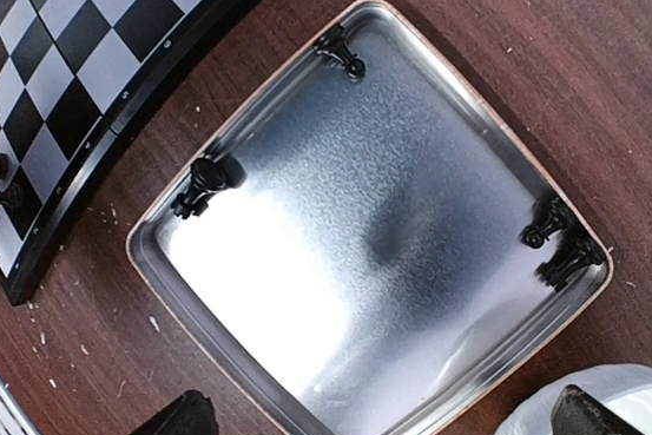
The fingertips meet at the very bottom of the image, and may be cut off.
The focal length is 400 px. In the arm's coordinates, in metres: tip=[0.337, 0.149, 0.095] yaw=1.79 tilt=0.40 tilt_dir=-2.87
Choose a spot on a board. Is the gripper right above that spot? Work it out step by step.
Board: pixel (93, 30)
Spot straight below the gripper: (386, 320)
Gap right in the picture ~ -0.147 m
Gap up in the picture ~ 0.146 m
Picture right, in the arm's axes = (cos(yaw), sin(yaw)) = (cos(1.79), sin(1.79)) = (-0.217, 0.976)
Picture up, in the arm's axes = (-sin(yaw), cos(yaw)) = (-0.976, -0.217)
Move = gap right * picture right + gap up * picture up = -0.147 * (-0.217, 0.976) + 0.146 * (-0.976, -0.217) = (-0.111, -0.175) m
Target = tip + move = (0.337, 0.149) + (-0.111, -0.175) = (0.226, -0.026) m
Distance to move = sqrt((-0.111)**2 + (-0.175)**2) = 0.207 m
Lined up (within 0.02 m)? 0.207 >= 0.02, so no
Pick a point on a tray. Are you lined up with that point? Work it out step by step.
Tray: pixel (366, 279)
Spot straight below the gripper: (386, 320)
Gap right in the picture ~ -0.008 m
Gap up in the picture ~ 0.019 m
Picture right, in the arm's axes = (cos(yaw), sin(yaw)) = (cos(1.79), sin(1.79)) = (-0.217, 0.976)
Picture up, in the arm's axes = (-sin(yaw), cos(yaw)) = (-0.976, -0.217)
Move = gap right * picture right + gap up * picture up = -0.008 * (-0.217, 0.976) + 0.019 * (-0.976, -0.217) = (-0.017, -0.012) m
Target = tip + move = (0.337, 0.149) + (-0.017, -0.012) = (0.320, 0.137) m
Distance to move = sqrt((-0.017)**2 + (-0.012)**2) = 0.021 m
Lined up (within 0.02 m)? 0.021 >= 0.02, so no
